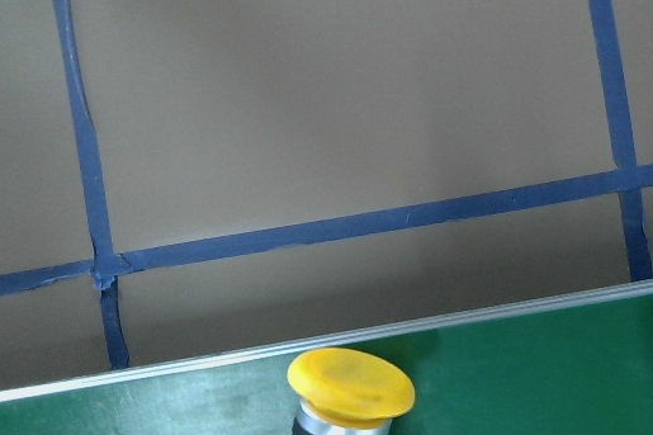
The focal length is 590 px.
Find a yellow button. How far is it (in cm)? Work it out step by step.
Pixel: (353, 388)
Edge pixels: (289, 382), (413, 394)
Size in the image = √((413 − 289)² + (394 − 382)²) = 125 px
Physical size ≈ 4.2 cm
Distance = focal length × physical size ÷ size in the image = 590 × 4.2 ÷ 125 = 19.8 cm
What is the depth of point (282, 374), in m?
0.206
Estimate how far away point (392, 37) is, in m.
0.268
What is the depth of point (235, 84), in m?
0.272
